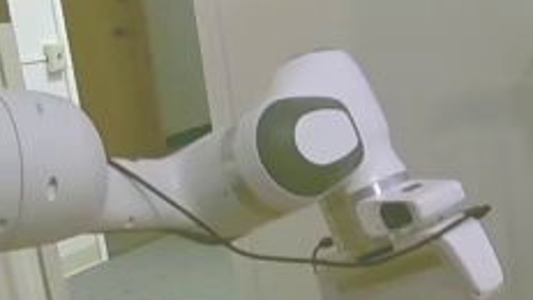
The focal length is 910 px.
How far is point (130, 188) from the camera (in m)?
0.746
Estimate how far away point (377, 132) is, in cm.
79.4
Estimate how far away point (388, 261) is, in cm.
80.9
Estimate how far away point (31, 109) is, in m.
0.571
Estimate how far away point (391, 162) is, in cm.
79.4
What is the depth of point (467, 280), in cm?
74.3
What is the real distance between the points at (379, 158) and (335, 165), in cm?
7.5
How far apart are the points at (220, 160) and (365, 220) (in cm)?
13.6
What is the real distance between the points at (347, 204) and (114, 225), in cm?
20.0
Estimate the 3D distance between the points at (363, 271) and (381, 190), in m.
0.092
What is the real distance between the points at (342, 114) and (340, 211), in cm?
9.2
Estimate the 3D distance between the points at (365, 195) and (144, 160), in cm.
19.1
